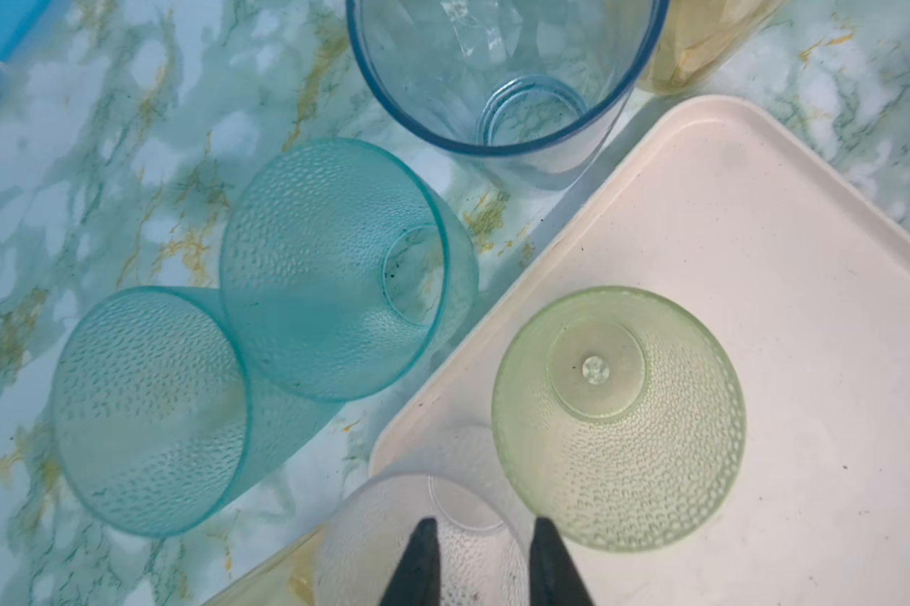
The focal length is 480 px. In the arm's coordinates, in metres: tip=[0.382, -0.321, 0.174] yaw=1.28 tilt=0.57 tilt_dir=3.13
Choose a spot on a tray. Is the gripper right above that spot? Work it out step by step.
Tray: pixel (908, 577)
Where the gripper would land: (508, 452)
Offset right in the picture ≈ 0.170 m
Offset up in the picture ≈ -0.074 m
Picture right, in the arm's axes = (cos(yaw), sin(yaw)) = (cos(1.28), sin(1.28)) = (0.287, 0.958)
Picture up, in the arm's axes = (-sin(yaw), cos(yaw)) = (-0.958, 0.287)
Move = offset right * picture right + offset up * picture up = 0.170 * (0.287, 0.958) + (-0.074) * (-0.958, 0.287) = (0.120, 0.142) m
New position = tip + move = (0.382, -0.321) + (0.120, 0.142) = (0.502, -0.179) m
Length of the move = sqrt(0.120^2 + 0.142^2) = 0.186 m
Lined up (within 0.02 m)? 0.186 >= 0.02, so no
